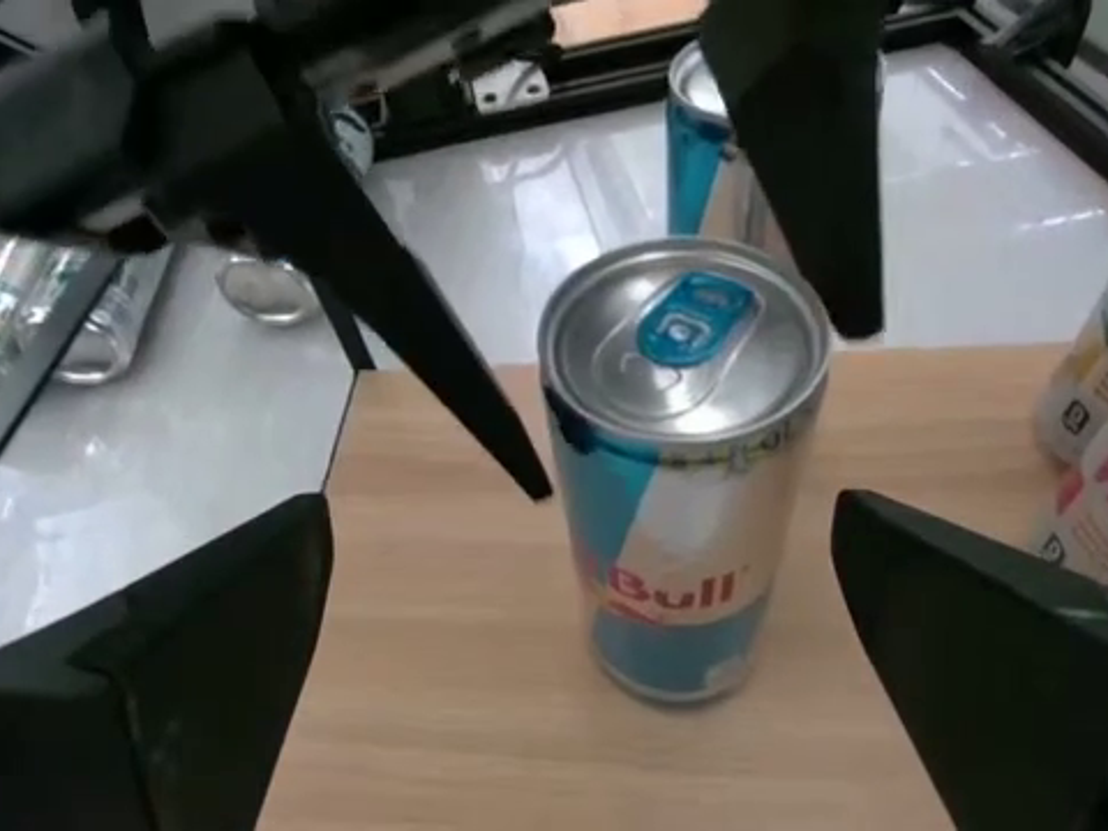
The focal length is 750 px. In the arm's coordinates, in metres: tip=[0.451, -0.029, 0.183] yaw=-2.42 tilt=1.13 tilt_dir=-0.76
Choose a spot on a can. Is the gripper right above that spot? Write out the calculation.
Can: at (682, 472)
Spot straight below the gripper: (631, 816)
Gap right in the image: about 0.017 m
Gap up in the image: about 0.020 m
Image right, in the arm's axes = (cos(yaw), sin(yaw)) = (cos(-2.42), sin(-2.42)) = (-0.751, -0.661)
Image up, in the arm's axes = (-sin(yaw), cos(yaw)) = (0.661, -0.751)
Move = gap right * image right + gap up * image up = 0.017 * (-0.751, -0.661) + 0.020 * (0.661, -0.751) = (0.000, -0.026) m
Goal = tip + move = (0.451, -0.029) + (0.000, -0.026) = (0.451, -0.055) m
Distance to move = sqrt(0.000^2 + (-0.026)^2) = 0.026 m
Lined up (within 0.02 m)? 0.026 >= 0.02, so no
